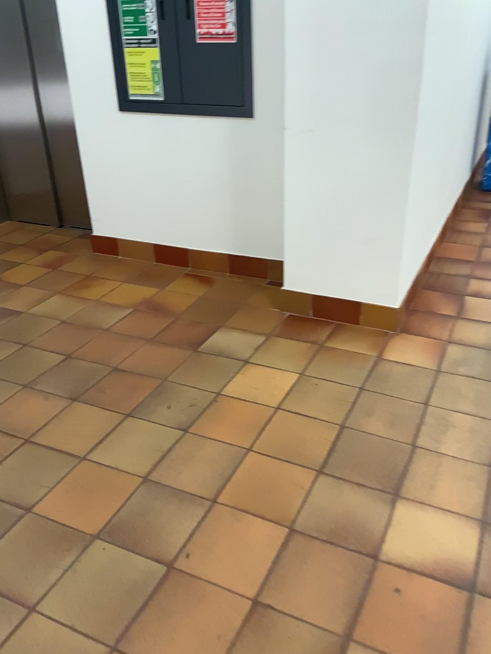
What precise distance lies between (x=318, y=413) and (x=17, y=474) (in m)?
1.05

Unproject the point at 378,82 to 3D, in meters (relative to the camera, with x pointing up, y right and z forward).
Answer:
(0.94, 0.51, 2.23)

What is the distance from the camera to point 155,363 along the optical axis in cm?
249

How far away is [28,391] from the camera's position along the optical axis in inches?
91.8

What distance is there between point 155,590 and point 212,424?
0.68 meters

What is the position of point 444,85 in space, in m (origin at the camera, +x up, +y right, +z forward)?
(1.04, 0.86, 2.50)

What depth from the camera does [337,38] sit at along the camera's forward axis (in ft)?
7.29

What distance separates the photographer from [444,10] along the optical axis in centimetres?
230

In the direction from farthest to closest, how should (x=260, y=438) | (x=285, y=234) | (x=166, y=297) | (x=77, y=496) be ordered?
(x=166, y=297)
(x=285, y=234)
(x=260, y=438)
(x=77, y=496)

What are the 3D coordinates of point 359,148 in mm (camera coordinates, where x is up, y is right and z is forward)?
(729, 465, 2378)

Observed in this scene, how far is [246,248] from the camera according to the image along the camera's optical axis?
3.25 meters

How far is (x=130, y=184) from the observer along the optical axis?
3374 millimetres

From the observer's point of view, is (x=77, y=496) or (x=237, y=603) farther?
(x=77, y=496)

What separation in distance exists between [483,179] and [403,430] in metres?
3.15

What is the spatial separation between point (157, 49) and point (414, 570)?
2.59 m

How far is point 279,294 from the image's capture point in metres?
3.01

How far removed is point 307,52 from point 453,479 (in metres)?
1.67

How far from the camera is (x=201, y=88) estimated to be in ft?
9.55

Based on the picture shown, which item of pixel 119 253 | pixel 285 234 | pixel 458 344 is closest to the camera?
pixel 458 344

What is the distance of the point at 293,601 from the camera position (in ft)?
4.91

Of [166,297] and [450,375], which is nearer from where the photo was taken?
[450,375]

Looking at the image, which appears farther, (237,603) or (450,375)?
(450,375)

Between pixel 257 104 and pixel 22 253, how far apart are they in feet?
6.00
